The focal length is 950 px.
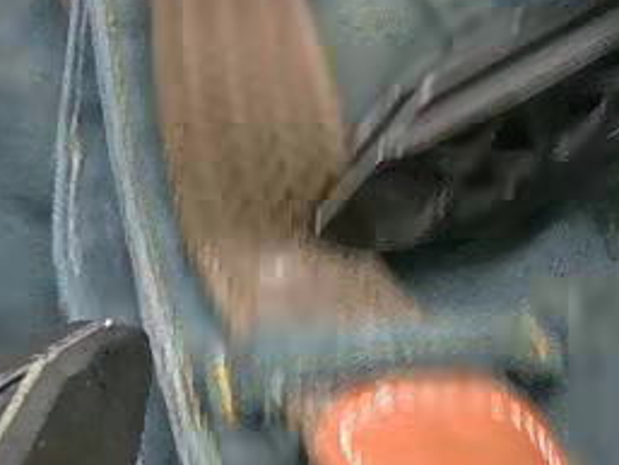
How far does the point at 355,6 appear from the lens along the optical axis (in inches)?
8.70

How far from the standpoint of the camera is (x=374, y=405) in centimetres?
12.7

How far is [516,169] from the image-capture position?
16.0cm

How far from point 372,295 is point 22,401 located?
9.1cm

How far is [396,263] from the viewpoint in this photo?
0.561ft

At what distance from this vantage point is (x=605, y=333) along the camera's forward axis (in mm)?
165

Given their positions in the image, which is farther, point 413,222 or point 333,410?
point 413,222

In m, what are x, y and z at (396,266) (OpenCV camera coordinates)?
(0.016, 0.006, 0.171)

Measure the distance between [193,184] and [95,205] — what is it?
0.02 m

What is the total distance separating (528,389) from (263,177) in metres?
0.06

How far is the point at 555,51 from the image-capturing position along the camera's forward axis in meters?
0.16

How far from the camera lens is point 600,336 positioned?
0.16 meters

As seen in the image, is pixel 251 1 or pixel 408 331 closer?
pixel 408 331

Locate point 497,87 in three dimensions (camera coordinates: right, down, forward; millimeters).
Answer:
(30, -23, 152)

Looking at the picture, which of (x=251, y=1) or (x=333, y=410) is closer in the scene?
(x=333, y=410)

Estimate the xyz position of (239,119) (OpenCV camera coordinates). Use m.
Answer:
(-0.012, -0.020, 0.176)

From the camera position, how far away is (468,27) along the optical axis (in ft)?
0.69

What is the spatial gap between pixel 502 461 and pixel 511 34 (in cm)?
7.2

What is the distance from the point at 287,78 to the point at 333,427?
0.08 m

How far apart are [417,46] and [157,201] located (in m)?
0.08

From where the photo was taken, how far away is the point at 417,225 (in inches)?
6.51
